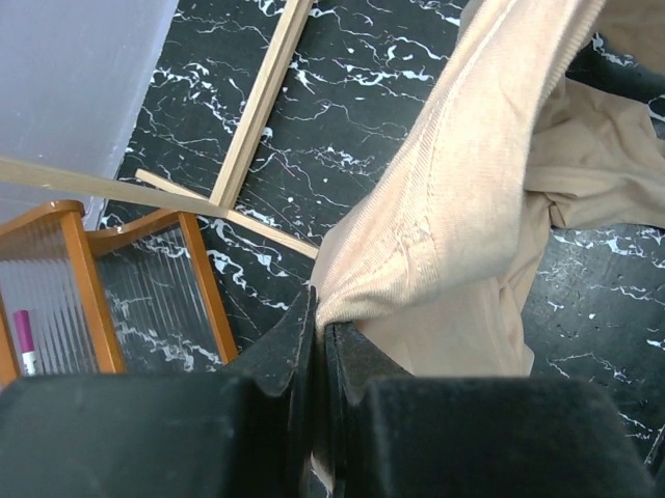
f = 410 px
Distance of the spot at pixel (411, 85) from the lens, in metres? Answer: about 0.458 m
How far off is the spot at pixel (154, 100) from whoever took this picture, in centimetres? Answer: about 55.2 cm
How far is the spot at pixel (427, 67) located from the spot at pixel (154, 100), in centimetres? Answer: about 36.1 cm
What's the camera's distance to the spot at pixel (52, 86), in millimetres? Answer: about 465 mm
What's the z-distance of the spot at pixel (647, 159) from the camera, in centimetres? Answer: about 36.0 cm
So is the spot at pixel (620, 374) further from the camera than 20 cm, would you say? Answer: yes
